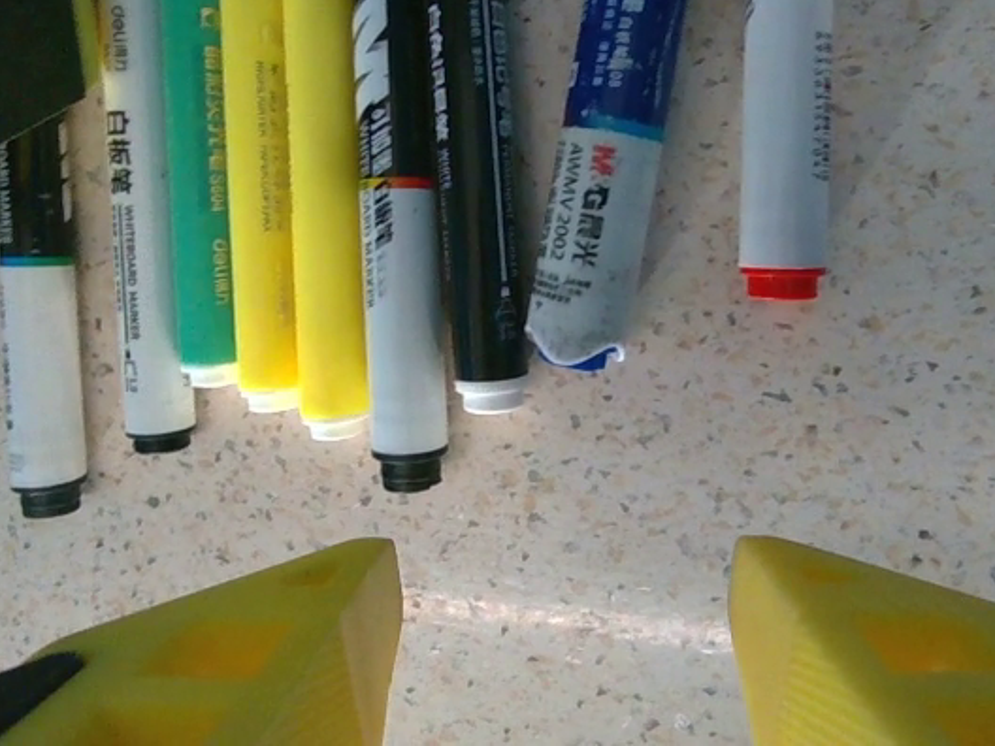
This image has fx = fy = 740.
- Panning a tight window horizontally from the red-ended white pen seen at column 786, row 89 toward the blue-labelled pen seen at column 617, row 125: is that a pan to the left or right?
a. left b. right
- a
- From the camera's view, does putting your hand on the right side of the red-ended white pen seen at column 786, row 89 and pushing move the red-ended white pen seen at column 786, row 89 toward the blue-labelled pen seen at column 617, row 125?
a. no b. yes
- b
